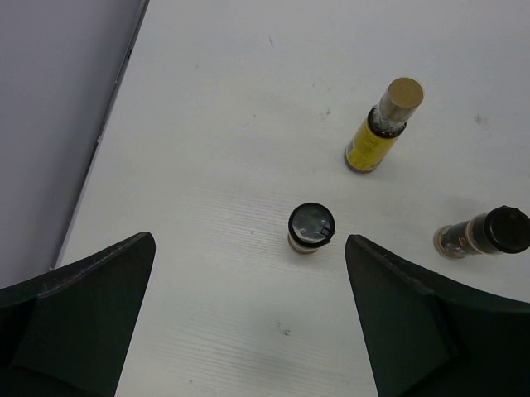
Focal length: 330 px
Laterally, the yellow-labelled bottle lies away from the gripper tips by 4.5 in to the right.
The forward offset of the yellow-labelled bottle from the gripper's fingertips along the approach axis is 6.1 in.
